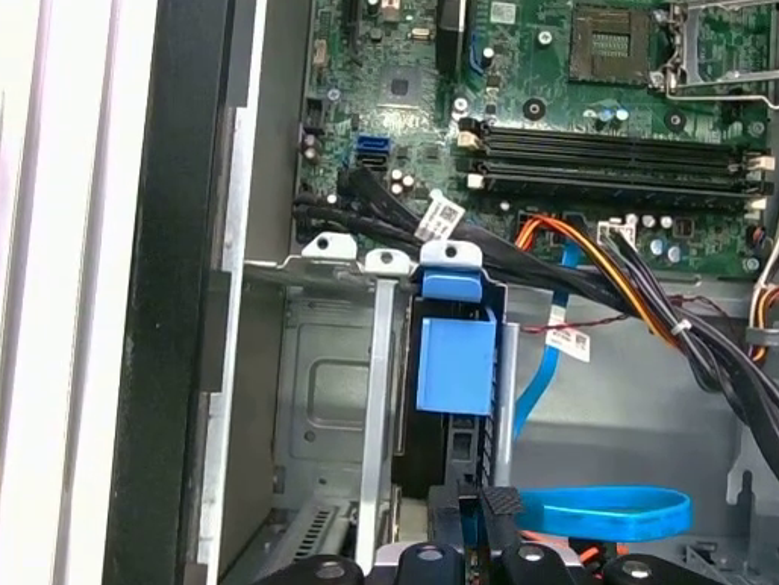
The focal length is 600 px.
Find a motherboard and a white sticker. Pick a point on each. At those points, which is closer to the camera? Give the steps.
Motherboard: at (493, 47), depth ≈ 31.8 cm
White sticker: at (443, 214), depth ≈ 24.0 cm
Depths: 24.0 < 31.8
Closer to the camera: white sticker
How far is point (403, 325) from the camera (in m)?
0.176
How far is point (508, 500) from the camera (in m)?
0.153
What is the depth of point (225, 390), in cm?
15.8
